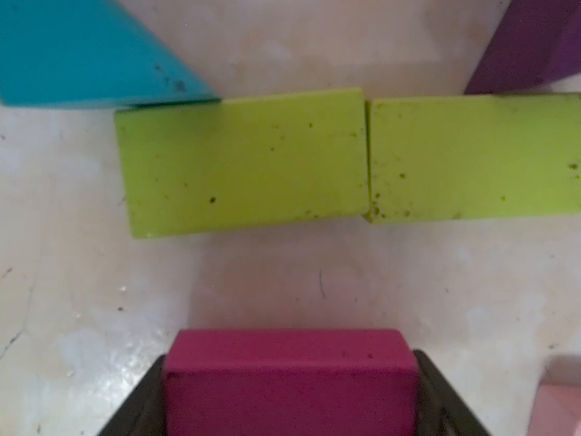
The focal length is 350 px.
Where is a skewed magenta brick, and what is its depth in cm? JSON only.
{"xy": [276, 399], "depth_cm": 8.2}
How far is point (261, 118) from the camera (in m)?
0.085
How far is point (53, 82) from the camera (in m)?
0.068
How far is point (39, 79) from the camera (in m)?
0.068
